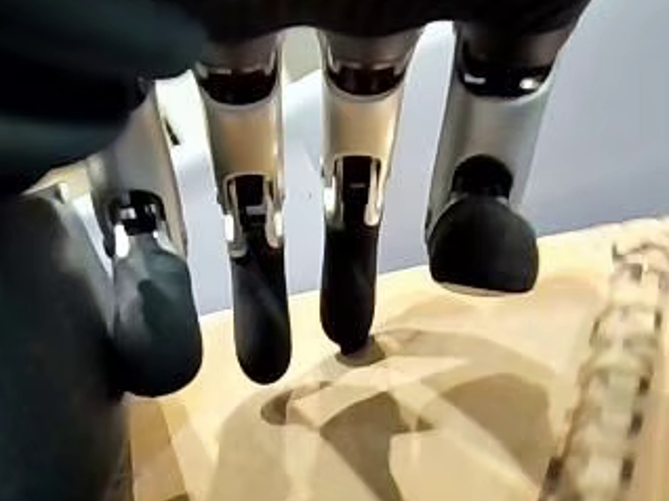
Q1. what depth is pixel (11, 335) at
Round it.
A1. 0.08 m

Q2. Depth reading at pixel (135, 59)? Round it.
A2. 0.06 m

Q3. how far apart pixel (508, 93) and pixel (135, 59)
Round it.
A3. 0.07 m

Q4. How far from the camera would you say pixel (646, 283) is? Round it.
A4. 0.13 m

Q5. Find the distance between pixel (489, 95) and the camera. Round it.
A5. 0.12 m

